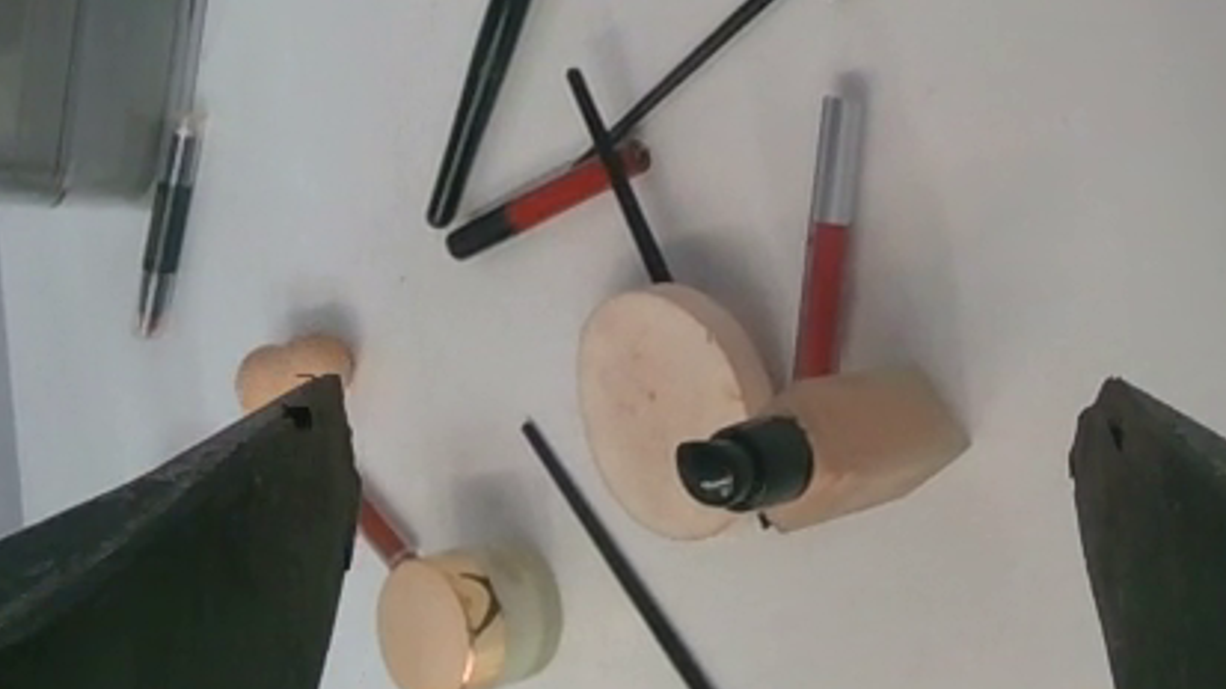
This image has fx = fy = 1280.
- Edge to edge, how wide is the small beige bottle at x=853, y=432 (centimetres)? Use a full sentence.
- The real-world width of the small beige bottle at x=853, y=432 is close to 3.7 cm.
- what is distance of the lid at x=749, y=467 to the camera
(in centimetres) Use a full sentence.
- The estimated depth of the lid at x=749, y=467 from the camera is 32.3 cm.
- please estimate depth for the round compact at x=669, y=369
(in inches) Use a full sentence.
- In camera coordinates, the round compact at x=669, y=369 has a depth of 16.8 in.
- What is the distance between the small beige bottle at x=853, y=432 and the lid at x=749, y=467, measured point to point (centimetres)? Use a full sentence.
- The Euclidean distance from the small beige bottle at x=853, y=432 to the lid at x=749, y=467 measures 4.1 cm.
